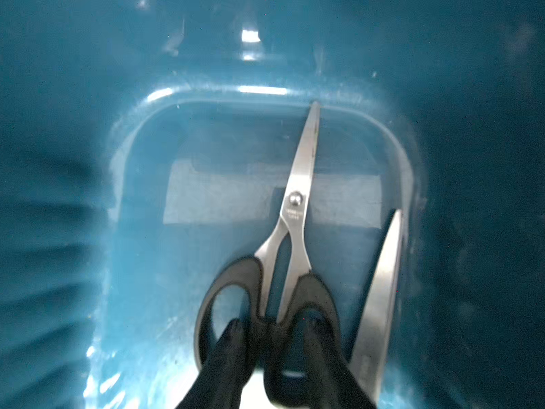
What's the 3D distance the surface at (x=299, y=57) to the surface at (x=287, y=380)? (Unit: centimeters) A rough figure will do. Answer: 12
What's the 3D distance the surface at (x=112, y=125) to the surface at (x=343, y=232)? (Unit: centimeters) A rough figure will do. Answer: 11
What's the 3D distance the surface at (x=191, y=92) to the surface at (x=212, y=103)? (Unit: centimeters) A rough figure will do. Answer: 1
In this picture, how far from the camera is the surface at (x=299, y=57)? (Unit: centimeters) A rough figure will do. Answer: 9
what depth is the surface at (x=112, y=125) at
(Unit: centimeters) A rough figure will do. Answer: 10
